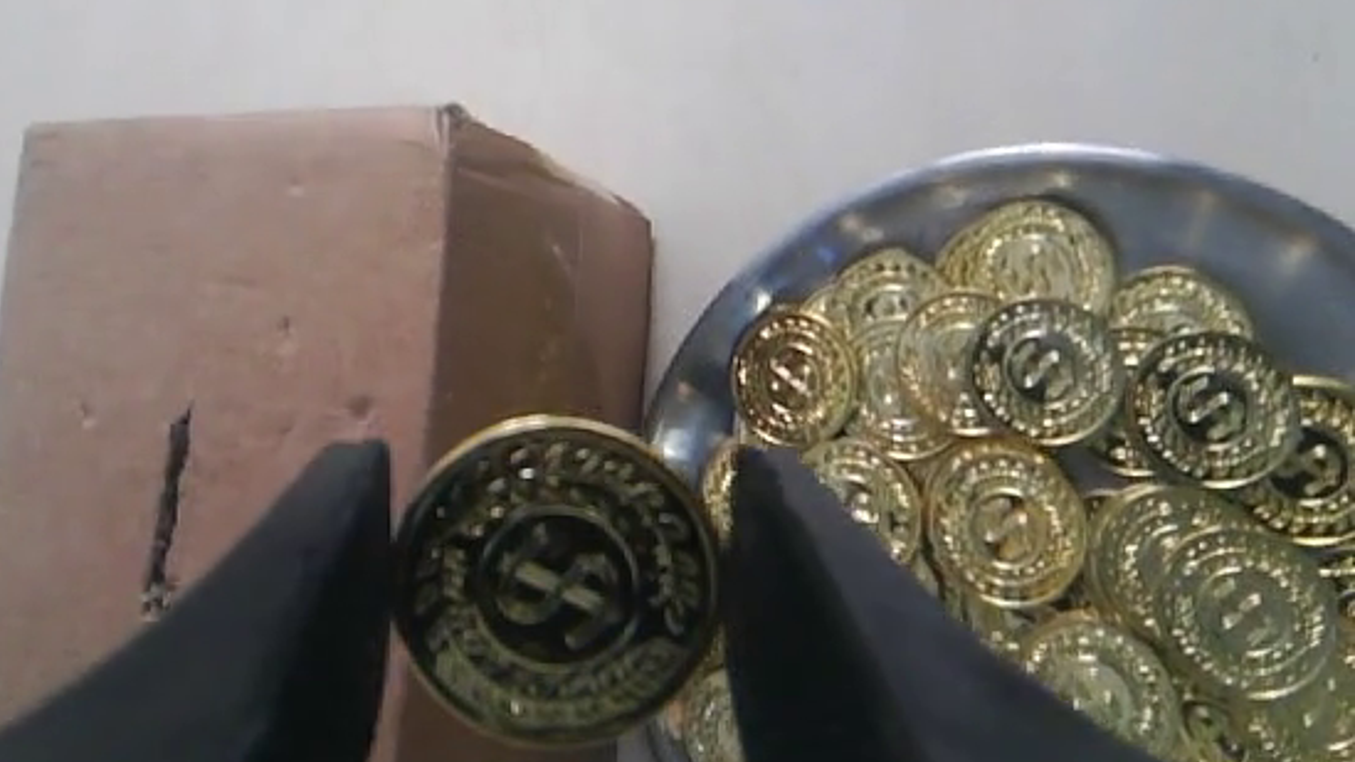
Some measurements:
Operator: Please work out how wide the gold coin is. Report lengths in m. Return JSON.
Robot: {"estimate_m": 0.030}
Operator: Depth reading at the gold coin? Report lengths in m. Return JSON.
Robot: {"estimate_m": 0.111}
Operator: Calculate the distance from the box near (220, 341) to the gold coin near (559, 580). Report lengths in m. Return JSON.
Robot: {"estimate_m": 0.180}
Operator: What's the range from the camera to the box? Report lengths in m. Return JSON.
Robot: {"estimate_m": 0.275}
